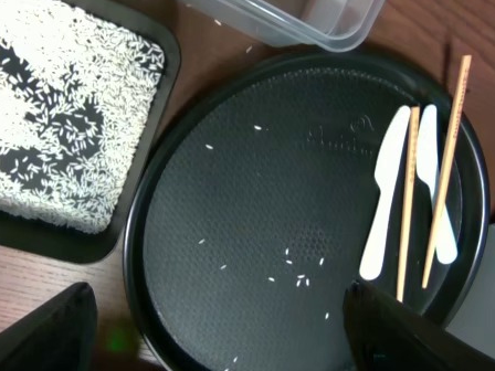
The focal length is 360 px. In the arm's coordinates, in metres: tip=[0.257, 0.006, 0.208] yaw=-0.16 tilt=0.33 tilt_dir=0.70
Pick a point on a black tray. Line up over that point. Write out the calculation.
Black tray: pixel (182, 286)
Spot straight below the gripper: (165, 162)
Offset right in the picture ≈ 0.013 m
Offset up in the picture ≈ -0.118 m
Picture right, in the arm's axes = (cos(yaw), sin(yaw)) = (cos(-0.16), sin(-0.16)) = (0.987, -0.159)
Picture up, in the arm's axes = (-sin(yaw), cos(yaw)) = (0.159, 0.987)
Move = offset right × picture right + offset up × picture up = 0.013 × (0.987, -0.159) + (-0.118) × (0.159, 0.987) = (-0.006, -0.119) m
Goal = tip + move = (0.257, 0.006) + (-0.006, -0.119) = (0.251, -0.113) m
Distance to move = √((-0.006)² + (-0.119)²) = 0.119 m
Lined up to begin with (within 0.02 m)? 0.119 ≥ 0.02, so no
